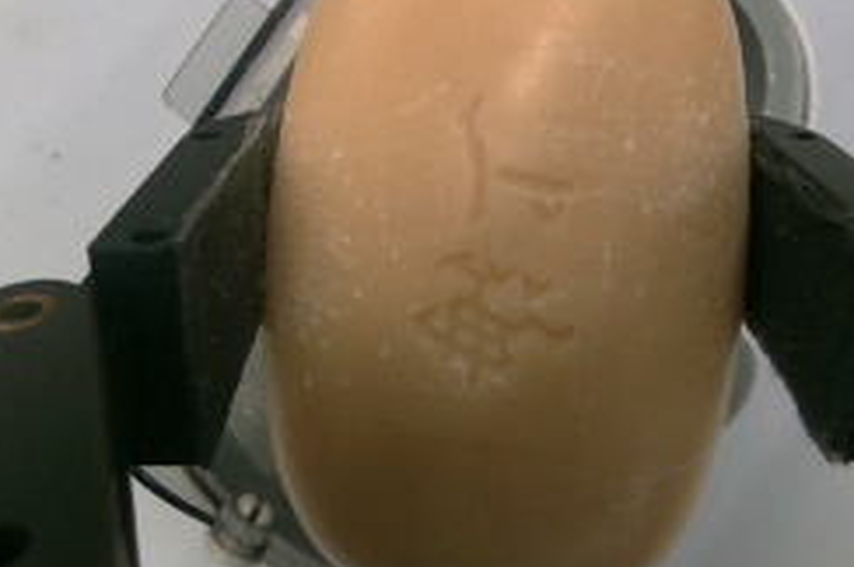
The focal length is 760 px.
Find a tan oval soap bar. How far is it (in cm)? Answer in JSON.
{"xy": [505, 225], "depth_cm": 7.7}
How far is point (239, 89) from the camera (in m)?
0.099
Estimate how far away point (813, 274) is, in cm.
8.3
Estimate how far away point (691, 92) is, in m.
0.084
